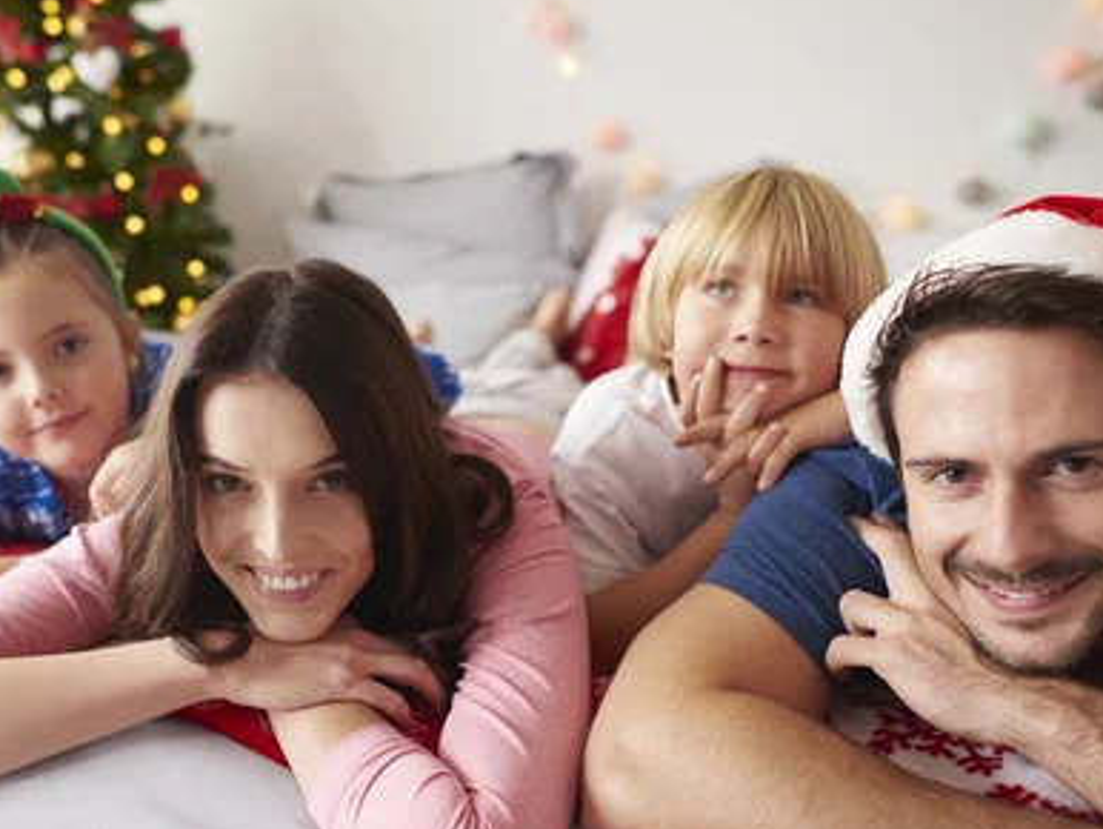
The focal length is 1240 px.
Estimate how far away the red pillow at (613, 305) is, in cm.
296.0
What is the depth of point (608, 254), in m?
3.188
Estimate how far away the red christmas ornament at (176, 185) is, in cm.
327.4
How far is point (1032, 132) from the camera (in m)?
3.242
